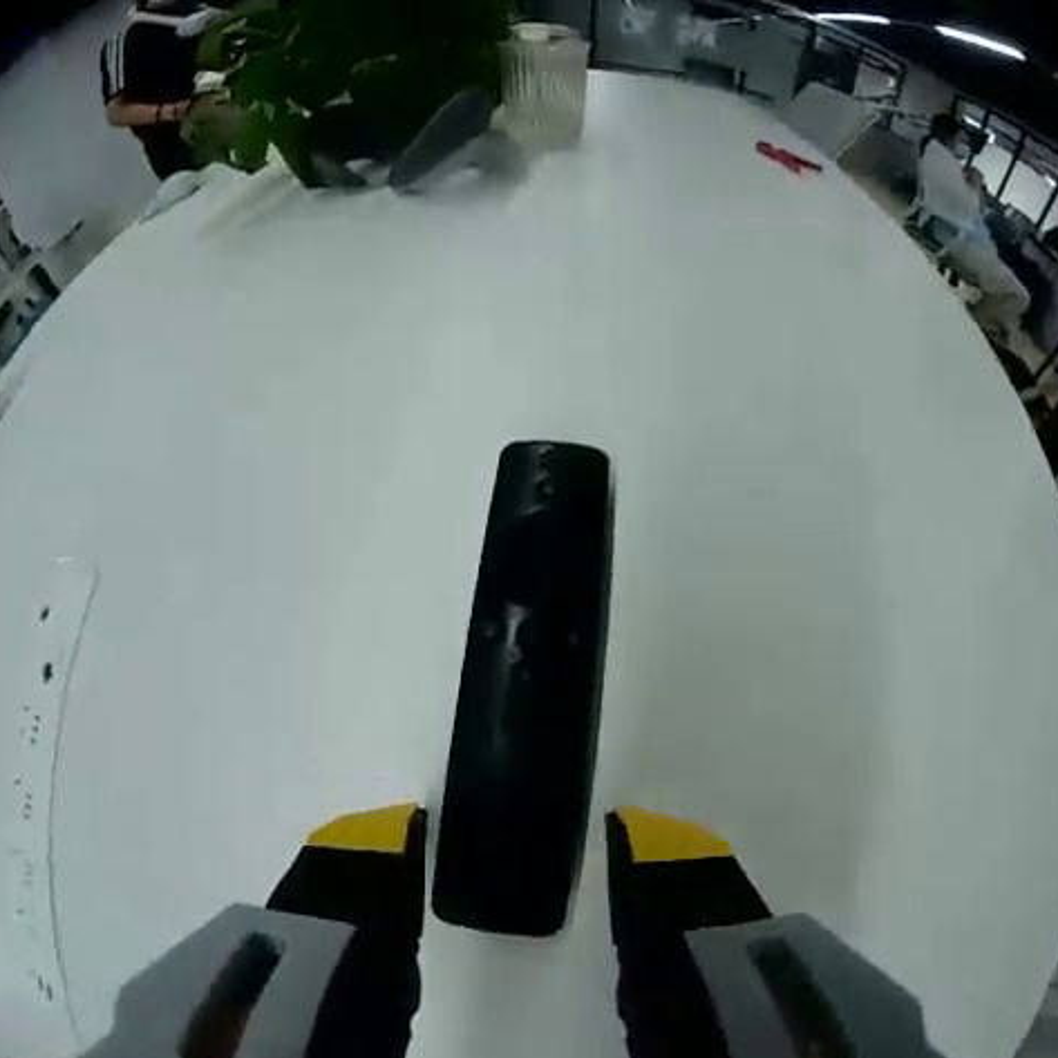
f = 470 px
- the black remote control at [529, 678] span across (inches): 1.6
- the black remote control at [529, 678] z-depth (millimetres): 127
